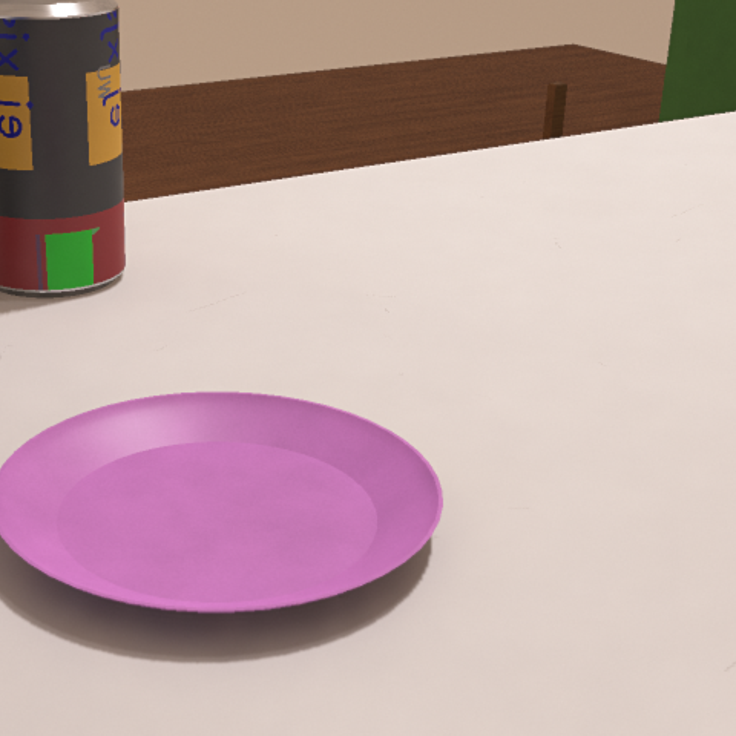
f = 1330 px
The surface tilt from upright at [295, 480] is 90°.
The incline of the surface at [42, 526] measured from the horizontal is 26°.
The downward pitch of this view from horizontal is 23°.
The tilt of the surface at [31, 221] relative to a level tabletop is 90°.
